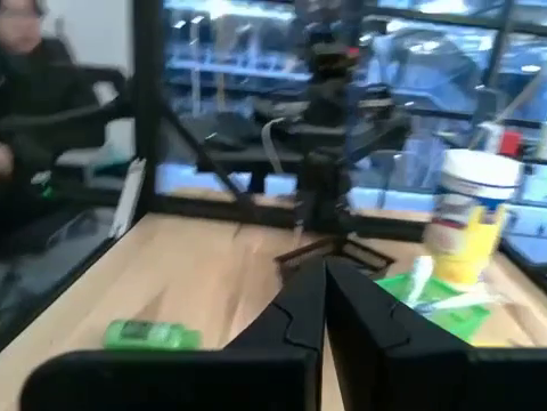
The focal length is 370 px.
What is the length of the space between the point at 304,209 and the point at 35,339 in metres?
0.496

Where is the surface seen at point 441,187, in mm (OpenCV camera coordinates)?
(271, -28, 577)

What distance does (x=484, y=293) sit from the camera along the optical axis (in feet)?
1.771

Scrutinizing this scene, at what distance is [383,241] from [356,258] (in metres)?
0.173

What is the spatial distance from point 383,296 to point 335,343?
1.9 centimetres

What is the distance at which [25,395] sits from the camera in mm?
36

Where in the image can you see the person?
(0,126)

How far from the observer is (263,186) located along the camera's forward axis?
113.1cm

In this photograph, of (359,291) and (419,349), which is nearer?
(419,349)

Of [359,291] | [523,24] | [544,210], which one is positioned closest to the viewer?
[359,291]

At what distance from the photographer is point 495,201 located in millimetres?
531

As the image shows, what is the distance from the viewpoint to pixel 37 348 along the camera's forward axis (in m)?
0.409

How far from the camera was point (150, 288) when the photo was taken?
1.753 ft

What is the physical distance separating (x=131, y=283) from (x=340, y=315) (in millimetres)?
519

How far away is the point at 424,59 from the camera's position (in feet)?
11.024

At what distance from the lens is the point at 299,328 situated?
2.49 inches

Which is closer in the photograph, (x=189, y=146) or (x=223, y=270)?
(x=223, y=270)

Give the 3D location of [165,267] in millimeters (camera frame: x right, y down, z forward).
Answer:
(-169, 98, 592)
